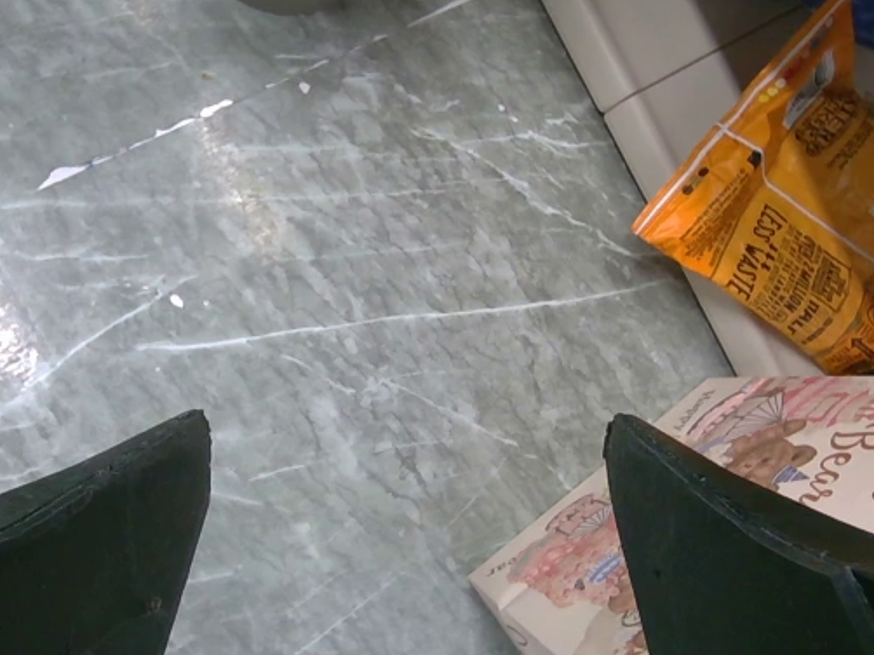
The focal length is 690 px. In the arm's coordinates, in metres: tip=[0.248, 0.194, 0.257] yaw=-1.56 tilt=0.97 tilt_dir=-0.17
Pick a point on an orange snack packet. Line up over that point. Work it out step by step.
Orange snack packet: at (808, 204)
Going straight down, the gripper lands at: (313, 406)
Gap right in the picture ≈ 0.290 m
Gap up in the picture ≈ 0.123 m
Picture right, in the arm's axes = (cos(yaw), sin(yaw)) = (cos(-1.56), sin(-1.56)) = (0.011, -1.000)
Picture up, in the arm's axes = (-sin(yaw), cos(yaw)) = (1.000, 0.011)
Move = gap right × picture right + gap up × picture up = 0.290 × (0.011, -1.000) + 0.123 × (1.000, 0.011) = (0.126, -0.289) m
Target = tip + move = (0.248, 0.194) + (0.126, -0.289) = (0.374, -0.095) m
Distance to move = √(0.126² + (-0.289)²) = 0.315 m
Lined up already (within 0.02 m)? 0.315 ≥ 0.02, so no
